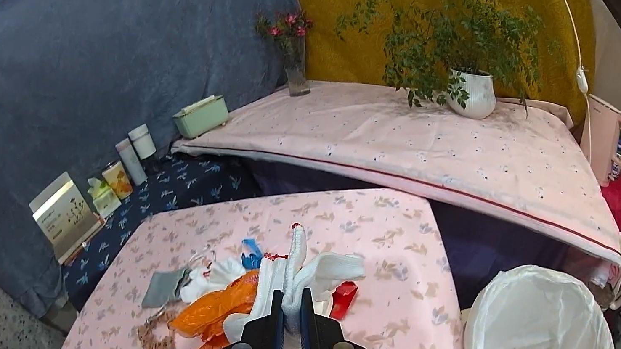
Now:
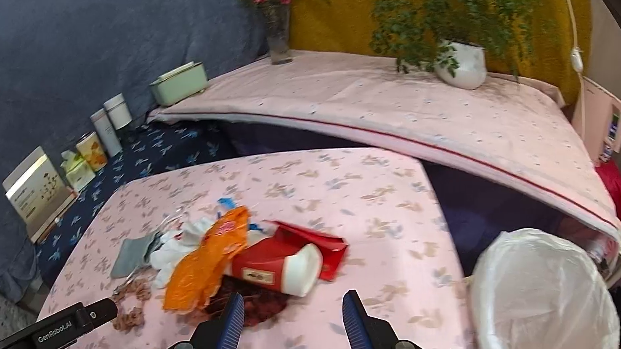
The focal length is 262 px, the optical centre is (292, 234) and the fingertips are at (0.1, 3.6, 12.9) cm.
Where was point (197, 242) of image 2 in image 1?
[224, 280]
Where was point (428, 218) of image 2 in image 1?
[432, 259]
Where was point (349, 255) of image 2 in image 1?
[359, 296]
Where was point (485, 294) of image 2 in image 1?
[477, 331]
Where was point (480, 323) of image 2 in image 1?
out of view
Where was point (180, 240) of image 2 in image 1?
[208, 277]
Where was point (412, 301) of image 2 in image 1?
[412, 337]
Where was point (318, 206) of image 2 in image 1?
[333, 249]
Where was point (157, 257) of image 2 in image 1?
[187, 292]
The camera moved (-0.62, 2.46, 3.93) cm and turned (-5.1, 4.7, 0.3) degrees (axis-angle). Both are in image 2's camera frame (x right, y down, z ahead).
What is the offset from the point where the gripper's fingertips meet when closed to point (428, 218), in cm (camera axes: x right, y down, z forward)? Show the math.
Match in image 1: (432, 259)
Lens distortion: too large to triangulate
Estimated depth ≈ 29.6 cm
Right of the camera ≈ 16.9 cm
Down from the camera ≈ -2.0 cm
Offset = (right, down, depth) − fingertips = (16.9, -2.0, 29.6) − (0.1, 3.6, 12.9) = (16.8, -5.6, 16.7) cm
Would the fingertips close on that exact spot? no
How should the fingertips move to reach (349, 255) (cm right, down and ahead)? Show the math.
Match in image 1: (359, 296)
Lens distortion: too large to triangulate
Estimated depth ≈ 28.3 cm
Right of the camera = (x − centre x) × depth ÷ focal length = (349 − 292) × 28.3 ÷ 262 = 6.2 cm
Down from the camera = (y − centre y) × depth ÷ focal length = (255 − 234) × 28.3 ÷ 262 = 2.3 cm
Offset = (right, down, depth) − fingertips = (6.2, 2.3, 28.3) − (0.1, 3.6, 12.9) = (6.1, -1.3, 15.4) cm
Would the fingertips close on that exact spot? no
